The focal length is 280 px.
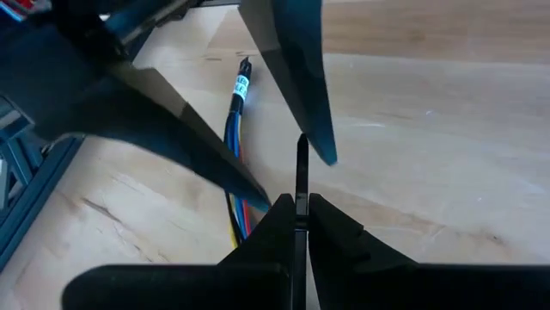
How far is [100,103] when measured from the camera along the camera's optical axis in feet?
0.244

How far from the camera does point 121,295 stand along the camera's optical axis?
3.5cm

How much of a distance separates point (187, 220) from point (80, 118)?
12.3 centimetres

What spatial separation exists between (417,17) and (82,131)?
0.602ft

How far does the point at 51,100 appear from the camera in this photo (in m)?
0.070

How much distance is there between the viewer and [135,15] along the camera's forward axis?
3.38 inches

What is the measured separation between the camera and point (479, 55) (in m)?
0.142

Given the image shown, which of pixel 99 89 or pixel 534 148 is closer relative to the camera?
pixel 99 89

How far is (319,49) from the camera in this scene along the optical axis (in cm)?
8.9

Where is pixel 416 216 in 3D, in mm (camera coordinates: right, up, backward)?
(64, -27, -126)

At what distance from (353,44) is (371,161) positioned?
84 millimetres

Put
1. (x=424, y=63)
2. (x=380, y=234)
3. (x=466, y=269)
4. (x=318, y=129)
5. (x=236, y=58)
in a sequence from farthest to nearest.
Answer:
1. (x=236, y=58)
2. (x=424, y=63)
3. (x=380, y=234)
4. (x=318, y=129)
5. (x=466, y=269)

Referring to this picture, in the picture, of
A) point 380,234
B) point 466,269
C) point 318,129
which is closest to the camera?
point 466,269

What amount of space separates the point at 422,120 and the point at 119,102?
0.135 metres

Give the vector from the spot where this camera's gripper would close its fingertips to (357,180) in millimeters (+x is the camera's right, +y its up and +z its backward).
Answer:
(32, 7, -35)

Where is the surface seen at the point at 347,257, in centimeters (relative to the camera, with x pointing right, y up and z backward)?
(1.5, -2.1, -6.0)

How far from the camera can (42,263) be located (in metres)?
0.237

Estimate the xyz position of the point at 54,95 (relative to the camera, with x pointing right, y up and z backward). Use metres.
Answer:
(-0.057, 0.016, -0.070)

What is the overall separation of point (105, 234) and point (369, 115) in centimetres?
21.3

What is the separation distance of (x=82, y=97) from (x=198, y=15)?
10.01 inches

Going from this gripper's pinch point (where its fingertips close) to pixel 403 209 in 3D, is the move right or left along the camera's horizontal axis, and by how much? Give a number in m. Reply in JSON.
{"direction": "right", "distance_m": 0.049}

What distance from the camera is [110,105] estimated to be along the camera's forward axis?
0.248 feet

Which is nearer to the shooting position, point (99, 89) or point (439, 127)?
point (99, 89)

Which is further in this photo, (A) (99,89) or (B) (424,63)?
(B) (424,63)

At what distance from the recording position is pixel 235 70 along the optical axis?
0.736 feet

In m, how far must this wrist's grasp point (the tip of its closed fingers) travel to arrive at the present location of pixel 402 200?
0.054

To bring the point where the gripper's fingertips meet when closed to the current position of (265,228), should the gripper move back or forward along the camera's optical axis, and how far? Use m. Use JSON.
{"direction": "back", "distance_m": 0.036}
